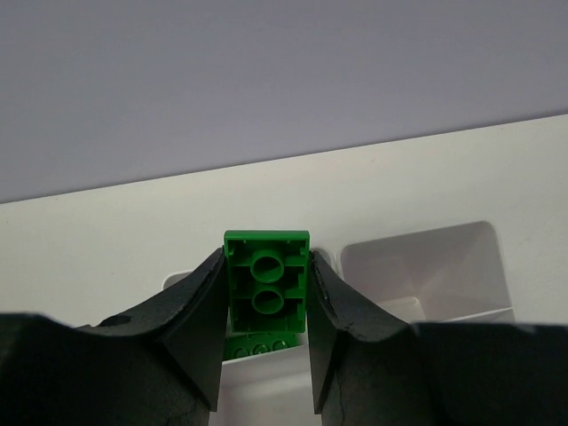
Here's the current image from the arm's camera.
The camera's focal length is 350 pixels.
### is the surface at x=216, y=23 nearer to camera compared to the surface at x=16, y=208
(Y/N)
Y

